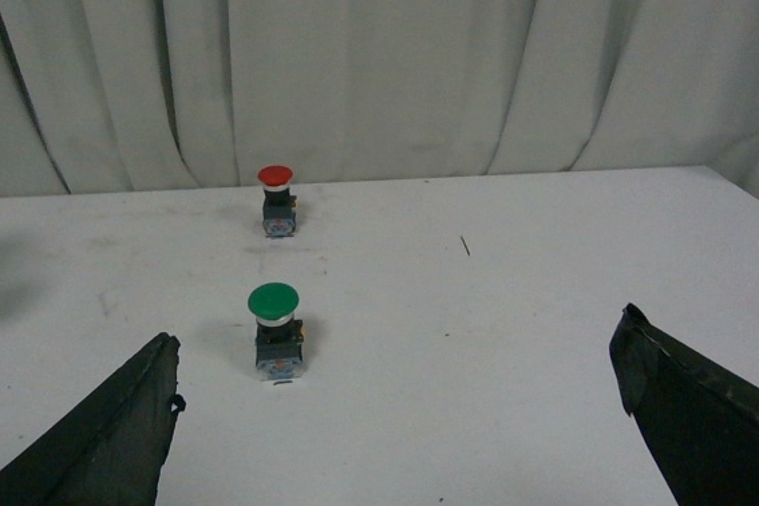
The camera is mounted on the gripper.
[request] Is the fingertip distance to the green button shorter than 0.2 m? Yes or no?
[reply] no
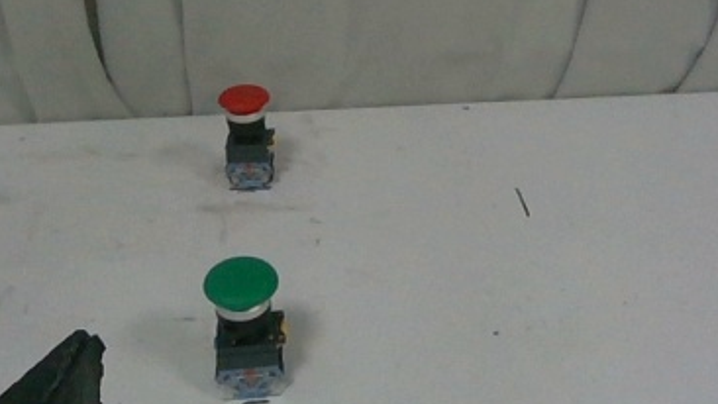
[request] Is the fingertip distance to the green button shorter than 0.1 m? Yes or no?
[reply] no
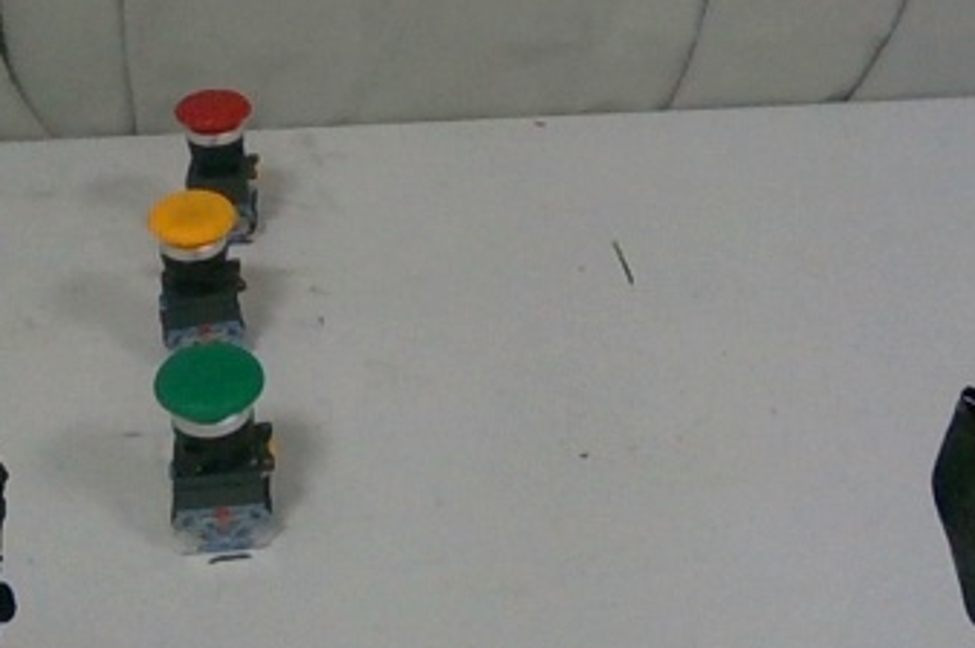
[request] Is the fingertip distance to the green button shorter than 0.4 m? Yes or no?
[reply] yes
